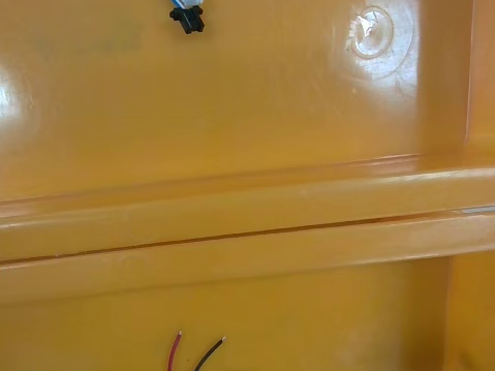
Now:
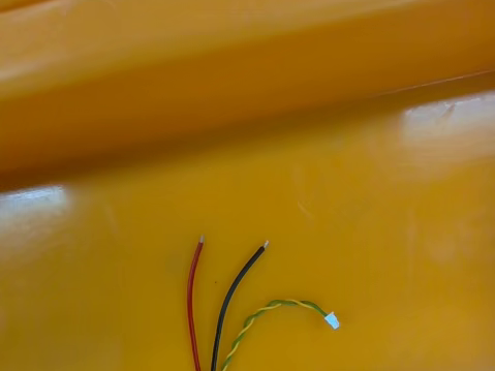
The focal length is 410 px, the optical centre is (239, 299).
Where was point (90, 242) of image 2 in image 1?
[101, 329]
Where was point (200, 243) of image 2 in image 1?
[179, 335]
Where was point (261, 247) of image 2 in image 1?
[220, 340]
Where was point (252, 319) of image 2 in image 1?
out of view
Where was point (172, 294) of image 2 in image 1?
[156, 366]
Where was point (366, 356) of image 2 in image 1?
out of view
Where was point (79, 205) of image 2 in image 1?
[95, 305]
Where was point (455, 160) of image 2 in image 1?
[350, 295]
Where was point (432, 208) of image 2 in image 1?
[334, 322]
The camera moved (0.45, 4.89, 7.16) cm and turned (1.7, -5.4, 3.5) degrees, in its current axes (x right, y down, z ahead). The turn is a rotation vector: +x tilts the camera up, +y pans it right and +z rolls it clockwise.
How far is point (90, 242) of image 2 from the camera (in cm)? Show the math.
Match in image 1: (101, 329)
Lens distortion: small
Corrected for the turn = (101, 329) rotated by (-1.7, 5.4, -3.5) degrees = (145, 347)
Parallax in y = 347 - 242 = 105 px
Pixels from centre = 347 - 299 = 48 px
Depth = (focal length * move down - pixels from centre * move ahead) / parallax = (410 * 4.89 - 48 * 7.16) / 105 = (2004.9 - 343.68) / 105 = 1661.22 / 105 = 15.8 cm
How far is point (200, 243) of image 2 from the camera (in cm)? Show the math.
Match in image 1: (179, 335)
Lens distortion: small
Corrected for the turn = (179, 335) rotated by (-1.7, 5.4, -3.5) degrees = (221, 349)
Parallax in y = 349 - 243 = 106 px
Pixels from centre = 349 - 299 = 50 px
Depth = (focal length * move down - pixels from centre * move ahead) / parallax = (410 * 4.89 - 50 * 7.16) / 106 = (2004.9 - 358) / 106 = 1646.9 / 106 = 15.5 cm
